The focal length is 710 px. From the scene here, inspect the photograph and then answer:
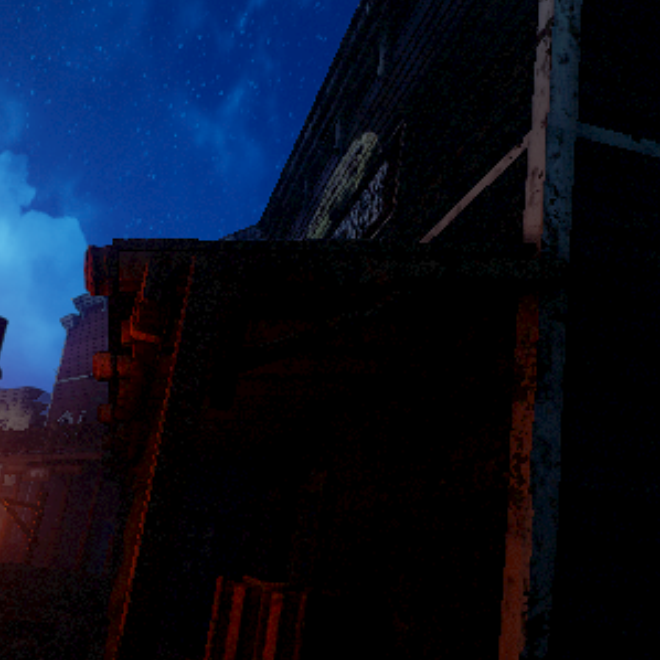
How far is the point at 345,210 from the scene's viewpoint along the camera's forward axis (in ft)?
29.2

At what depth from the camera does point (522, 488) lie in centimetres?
367

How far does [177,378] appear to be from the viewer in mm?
3116

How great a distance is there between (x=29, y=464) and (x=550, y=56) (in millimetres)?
23788

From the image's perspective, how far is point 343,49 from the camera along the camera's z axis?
945 cm

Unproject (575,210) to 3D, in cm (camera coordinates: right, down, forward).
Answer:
(132, -64, 425)

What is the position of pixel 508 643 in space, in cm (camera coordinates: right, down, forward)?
(83, 151, 344)

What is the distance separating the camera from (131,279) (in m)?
3.35

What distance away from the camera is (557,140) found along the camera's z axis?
433 cm

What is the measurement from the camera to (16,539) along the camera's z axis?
96.7 ft

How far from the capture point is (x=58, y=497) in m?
26.8

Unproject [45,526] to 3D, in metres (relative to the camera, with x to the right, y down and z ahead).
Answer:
(-11.62, 8.02, 26.84)

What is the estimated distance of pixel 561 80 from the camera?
447cm
